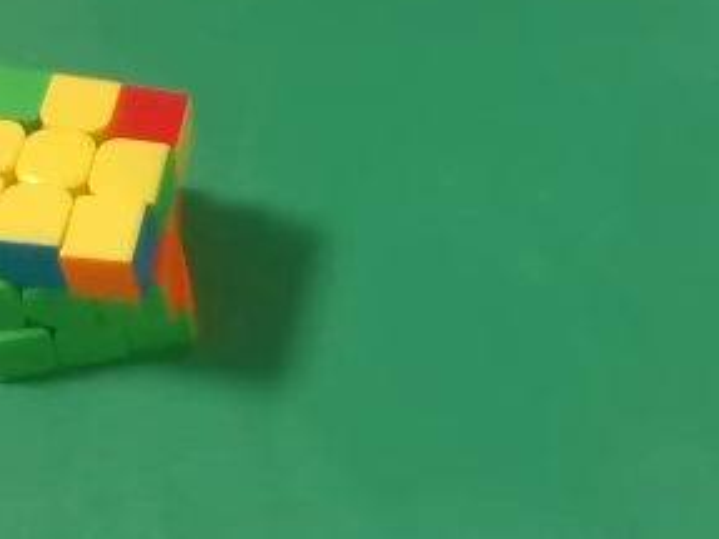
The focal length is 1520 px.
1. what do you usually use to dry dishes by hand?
a dish towel
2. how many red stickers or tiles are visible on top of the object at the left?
There is one red tile visible on top.
3. Given pixel <367, 23> and pixel <53, 324>, return the one farther from the camera.
pixel <367, 23>
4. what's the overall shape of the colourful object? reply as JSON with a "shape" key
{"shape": "cube"}
5. i need the depth for the puzzle cube at <68, 224>
(in m)
0.374 m
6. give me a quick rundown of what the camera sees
A multicoloured twisty puzzle cube sits at the left edge, partly cut off by the frame, with its top layer partway through a turn. It rests on a plain green surface and casts a dark shadow to its right. The rest of the view is empty.
